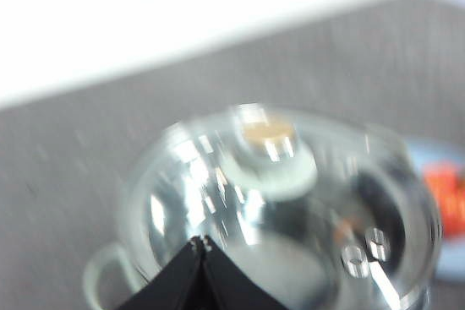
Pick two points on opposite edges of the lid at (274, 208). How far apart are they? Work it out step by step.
True span ≈ 23.6 cm
Endpoints: (130, 179), (438, 242)
Span in pixels = √((438 - 130)² + (242 - 179)²) = 314 px
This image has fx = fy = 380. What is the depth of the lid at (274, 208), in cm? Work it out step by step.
Depth = focal length × true span / span in pixels = 380 × 23.6 / 314 = 28.6 cm
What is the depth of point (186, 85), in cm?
74.3
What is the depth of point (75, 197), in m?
0.530
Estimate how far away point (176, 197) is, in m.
0.355
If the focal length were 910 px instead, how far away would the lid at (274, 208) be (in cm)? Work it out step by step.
Depth = focal length × true span / span in pixels = 910 × 23.6 / 314 = 68.4 cm
